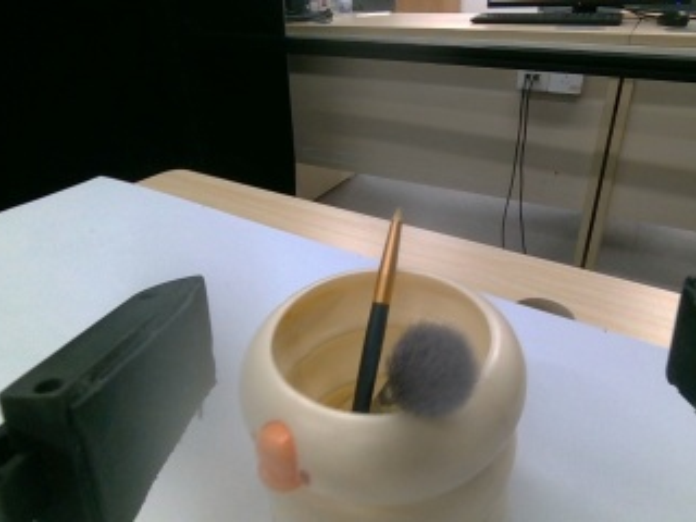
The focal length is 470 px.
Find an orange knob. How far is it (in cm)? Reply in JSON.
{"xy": [277, 455], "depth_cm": 13.7}
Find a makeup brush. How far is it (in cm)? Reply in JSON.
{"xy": [433, 368], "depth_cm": 11.8}
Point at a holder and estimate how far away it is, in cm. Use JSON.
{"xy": [383, 433], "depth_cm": 13.3}
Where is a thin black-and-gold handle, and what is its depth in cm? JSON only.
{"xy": [377, 316], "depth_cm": 17.9}
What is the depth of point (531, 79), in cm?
125.9
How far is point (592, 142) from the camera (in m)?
1.289
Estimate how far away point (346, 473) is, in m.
0.132
